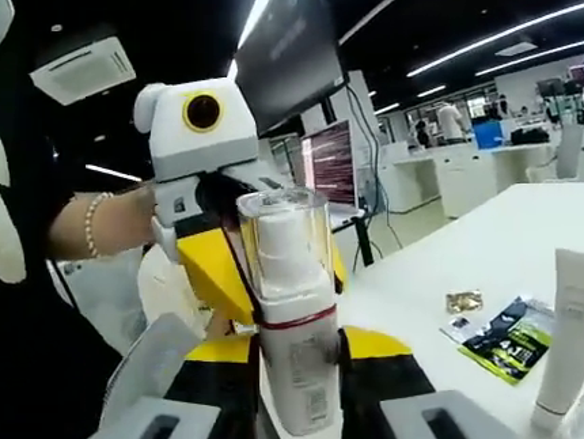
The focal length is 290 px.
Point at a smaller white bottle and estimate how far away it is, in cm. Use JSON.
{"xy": [283, 222], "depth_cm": 9.1}
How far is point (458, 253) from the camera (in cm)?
60.3
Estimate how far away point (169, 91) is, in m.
0.17
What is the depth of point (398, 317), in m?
0.45
